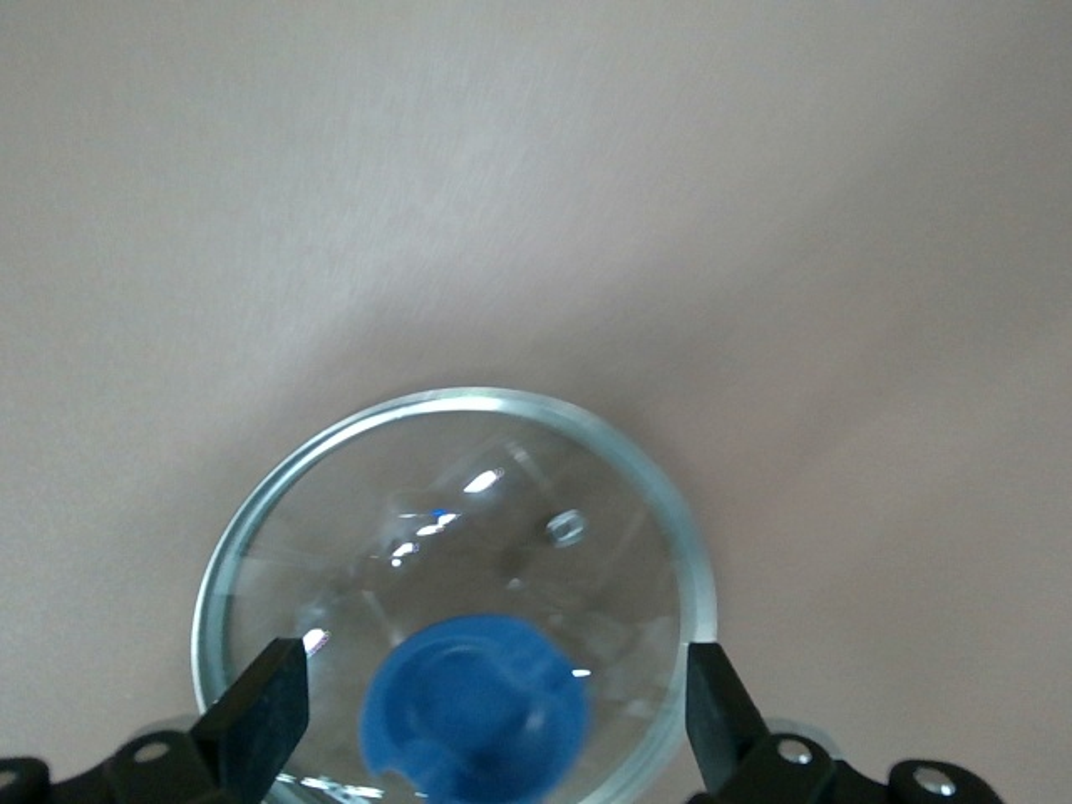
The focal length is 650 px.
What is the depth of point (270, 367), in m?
0.203
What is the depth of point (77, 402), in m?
0.195
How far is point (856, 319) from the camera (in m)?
0.233
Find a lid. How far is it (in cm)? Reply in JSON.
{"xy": [505, 511], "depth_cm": 21.5}
